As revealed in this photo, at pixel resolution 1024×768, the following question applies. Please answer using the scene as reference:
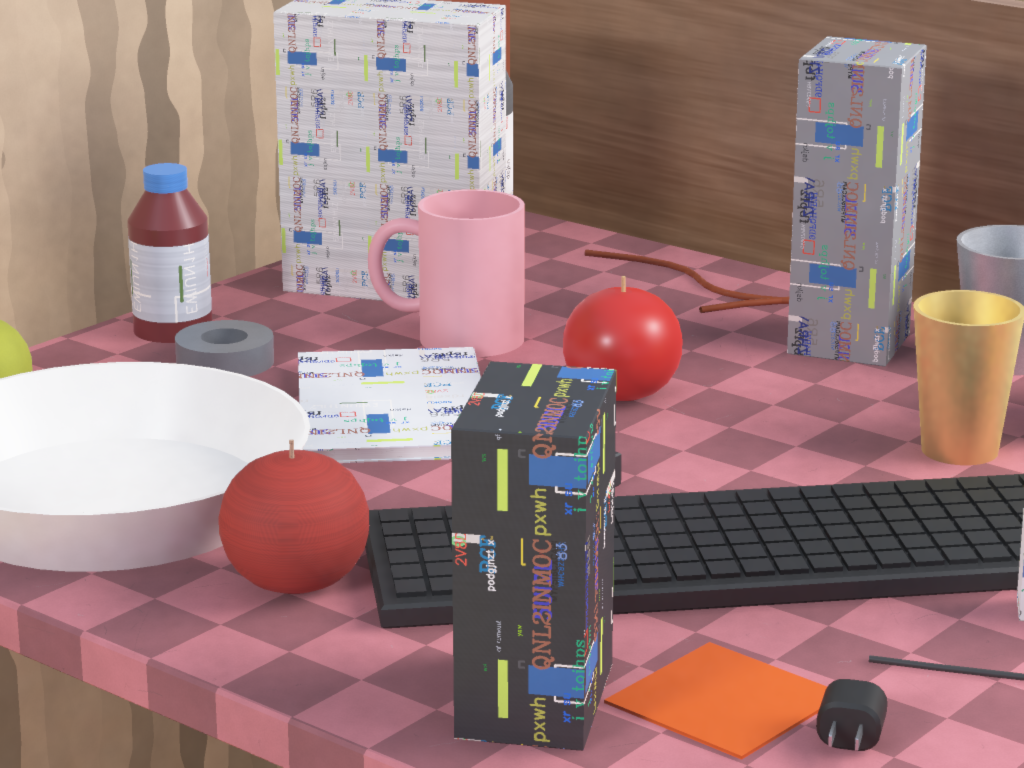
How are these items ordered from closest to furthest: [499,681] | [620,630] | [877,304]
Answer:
[499,681], [620,630], [877,304]

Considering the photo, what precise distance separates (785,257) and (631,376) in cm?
41.3

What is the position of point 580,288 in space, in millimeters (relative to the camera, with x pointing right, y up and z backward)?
(51, 71, -1875)

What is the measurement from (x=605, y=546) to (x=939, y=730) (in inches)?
7.34

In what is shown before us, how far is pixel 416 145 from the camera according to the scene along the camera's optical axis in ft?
5.901

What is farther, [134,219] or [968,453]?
[134,219]

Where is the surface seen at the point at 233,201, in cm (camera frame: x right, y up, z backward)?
(-22.8, 14.9, -207.5)

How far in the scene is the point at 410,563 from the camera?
1.386 meters

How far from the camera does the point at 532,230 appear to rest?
6.595 ft

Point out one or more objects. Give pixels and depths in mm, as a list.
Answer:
- tile (722,699): 1268 mm

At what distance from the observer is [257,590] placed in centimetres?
139.1

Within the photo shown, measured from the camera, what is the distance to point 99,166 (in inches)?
76.79

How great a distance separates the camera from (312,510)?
4.420ft

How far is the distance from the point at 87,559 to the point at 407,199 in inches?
19.52

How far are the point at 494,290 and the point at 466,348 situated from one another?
0.144 feet

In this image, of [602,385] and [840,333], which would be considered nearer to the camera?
[602,385]

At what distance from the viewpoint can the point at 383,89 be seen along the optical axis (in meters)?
1.791

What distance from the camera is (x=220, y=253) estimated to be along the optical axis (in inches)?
81.77
